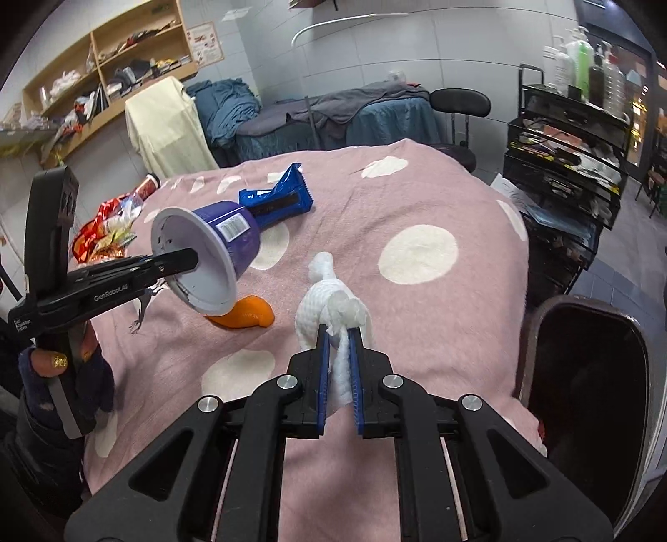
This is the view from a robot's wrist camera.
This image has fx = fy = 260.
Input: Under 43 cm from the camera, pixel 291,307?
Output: Yes
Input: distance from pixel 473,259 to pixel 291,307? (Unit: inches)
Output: 7.2
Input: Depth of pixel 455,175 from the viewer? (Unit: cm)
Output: 29.7
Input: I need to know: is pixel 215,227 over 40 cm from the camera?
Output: No
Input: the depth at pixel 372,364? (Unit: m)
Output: 0.091
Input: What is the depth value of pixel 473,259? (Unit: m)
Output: 0.199
